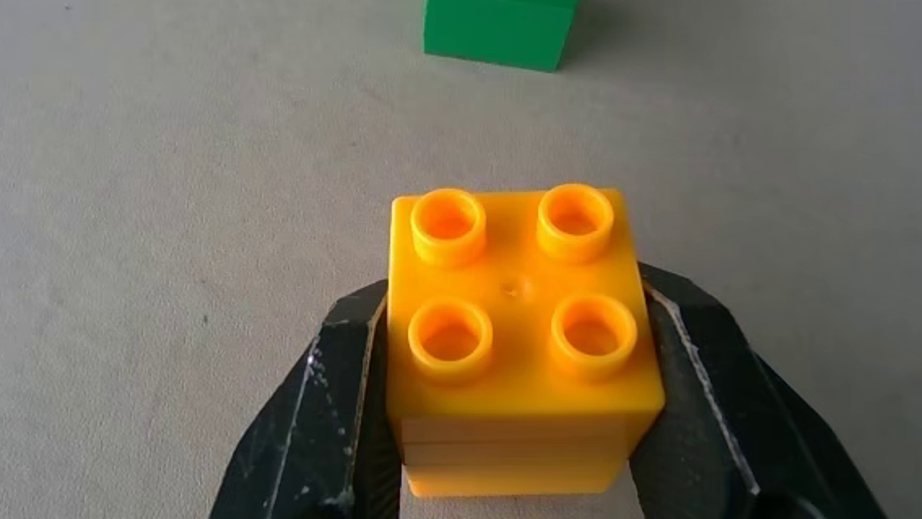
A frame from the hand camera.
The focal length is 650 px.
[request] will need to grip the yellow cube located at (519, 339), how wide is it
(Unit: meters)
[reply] 0.031 m.
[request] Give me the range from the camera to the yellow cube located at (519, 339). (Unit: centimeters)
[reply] 7.8 cm.
